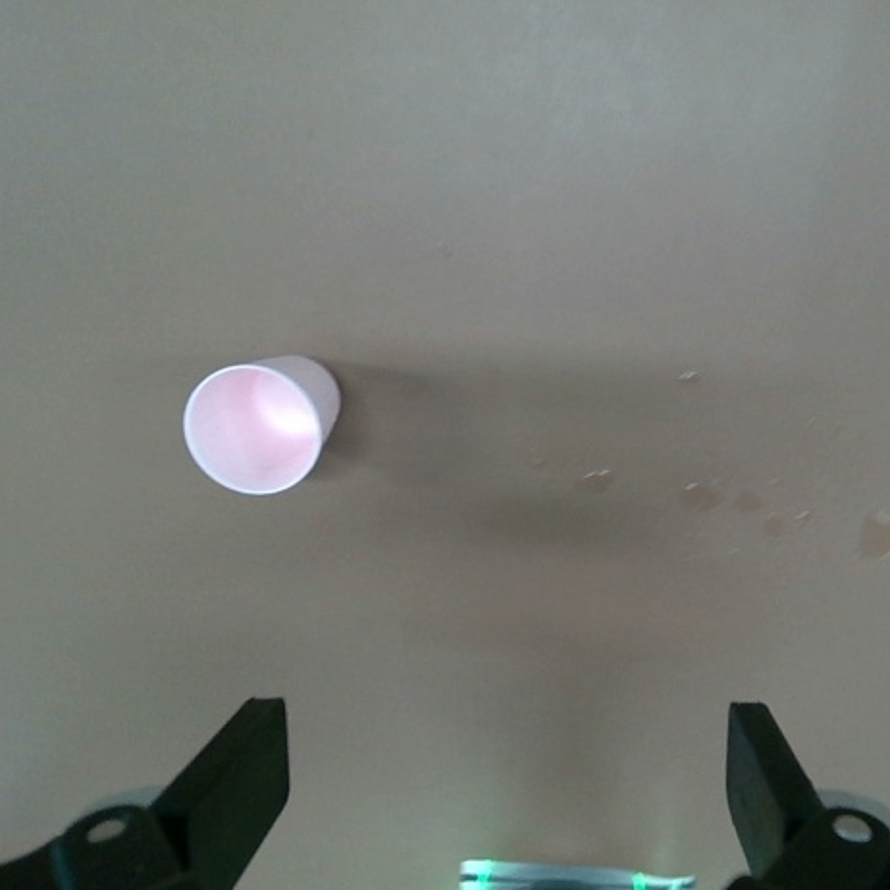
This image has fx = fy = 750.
1. Is the cup at (x=259, y=418) still farther away than 80 cm along the line the tool tip is pointing? Reply YES or NO.
NO
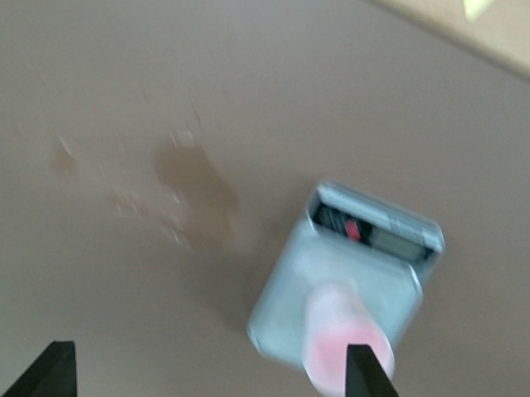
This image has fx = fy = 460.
2. Is the wet brown stain at (x=186, y=171) still farther away than 50 cm along the line the tool tip is pointing? Reply YES or NO.
NO
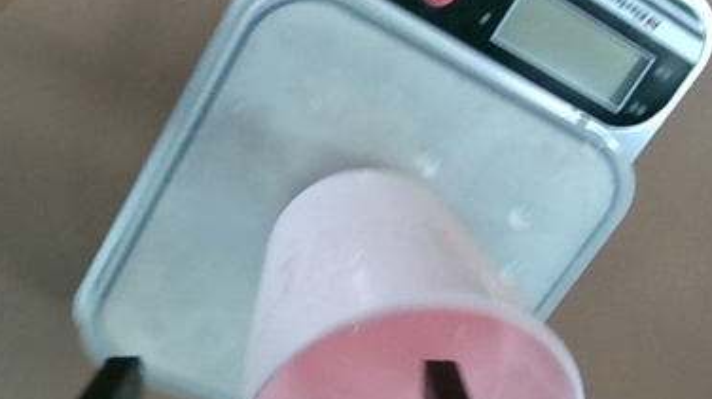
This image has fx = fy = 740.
3. Is the scale at (x=432, y=23) still farther away than 3 cm along the line the tool tip is pointing? Reply YES or NO.
YES
